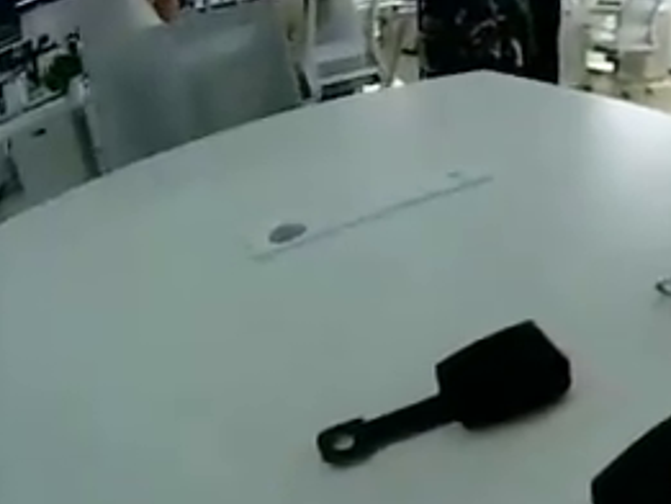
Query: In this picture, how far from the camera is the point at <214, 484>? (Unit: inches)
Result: roughly 11.9in
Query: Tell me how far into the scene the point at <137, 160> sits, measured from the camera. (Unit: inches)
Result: roughly 41.8in
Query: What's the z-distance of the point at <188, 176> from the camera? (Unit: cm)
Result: roughly 83.1cm
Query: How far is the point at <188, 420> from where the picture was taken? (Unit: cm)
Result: roughly 35.6cm
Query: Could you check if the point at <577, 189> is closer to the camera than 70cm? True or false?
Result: true
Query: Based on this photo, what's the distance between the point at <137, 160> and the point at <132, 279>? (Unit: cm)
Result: roughly 57.5cm
